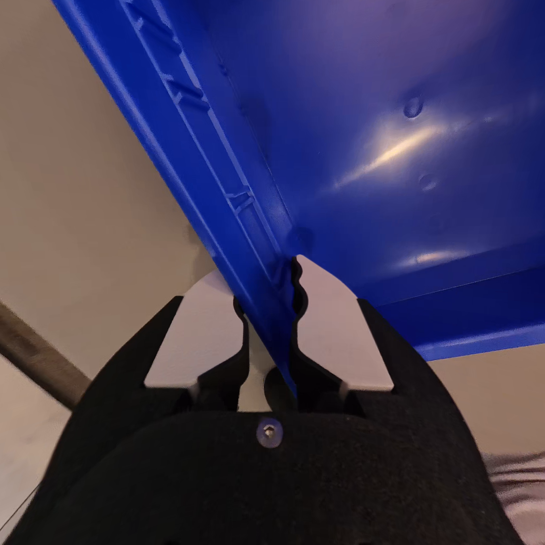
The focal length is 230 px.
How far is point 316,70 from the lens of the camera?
0.434 ft

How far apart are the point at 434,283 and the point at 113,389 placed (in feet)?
0.666

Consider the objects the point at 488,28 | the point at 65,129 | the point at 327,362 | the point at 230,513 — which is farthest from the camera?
the point at 65,129

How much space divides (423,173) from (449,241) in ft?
0.175

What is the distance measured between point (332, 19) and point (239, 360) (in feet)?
0.575

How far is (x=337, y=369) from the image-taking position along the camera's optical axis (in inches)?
2.64

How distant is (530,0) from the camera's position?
10.9 cm

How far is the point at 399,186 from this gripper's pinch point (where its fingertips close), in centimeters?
9.9

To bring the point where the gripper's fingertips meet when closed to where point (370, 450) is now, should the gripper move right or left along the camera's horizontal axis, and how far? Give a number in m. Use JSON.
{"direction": "right", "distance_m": 0.021}

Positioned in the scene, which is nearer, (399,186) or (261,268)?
(261,268)

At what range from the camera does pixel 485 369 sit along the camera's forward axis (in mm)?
209

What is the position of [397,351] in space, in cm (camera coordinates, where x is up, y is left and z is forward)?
(-2.5, -4.0, 7.3)

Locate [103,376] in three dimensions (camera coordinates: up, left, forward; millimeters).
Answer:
(-29, 47, 63)

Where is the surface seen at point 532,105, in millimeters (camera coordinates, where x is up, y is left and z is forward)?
(91, -141, 124)

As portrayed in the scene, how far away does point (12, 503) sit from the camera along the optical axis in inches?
60.26

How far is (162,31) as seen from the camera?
9.4cm

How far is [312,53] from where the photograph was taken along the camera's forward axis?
5.09 inches

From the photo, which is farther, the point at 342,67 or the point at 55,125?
the point at 55,125

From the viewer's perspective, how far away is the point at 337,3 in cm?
11.9

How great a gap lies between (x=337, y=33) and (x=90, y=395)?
192mm

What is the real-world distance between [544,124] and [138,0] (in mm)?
206

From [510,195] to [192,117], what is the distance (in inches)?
7.49

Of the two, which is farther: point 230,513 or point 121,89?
point 121,89

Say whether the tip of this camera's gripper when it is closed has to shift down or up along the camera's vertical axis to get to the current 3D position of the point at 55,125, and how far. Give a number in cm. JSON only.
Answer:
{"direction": "up", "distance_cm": 10.5}

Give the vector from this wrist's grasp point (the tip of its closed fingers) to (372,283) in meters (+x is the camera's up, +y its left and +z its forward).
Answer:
(-0.016, -0.082, 0.041)

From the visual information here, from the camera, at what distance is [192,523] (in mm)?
38

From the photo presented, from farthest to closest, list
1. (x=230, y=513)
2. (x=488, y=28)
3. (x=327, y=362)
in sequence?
(x=488, y=28) > (x=327, y=362) > (x=230, y=513)
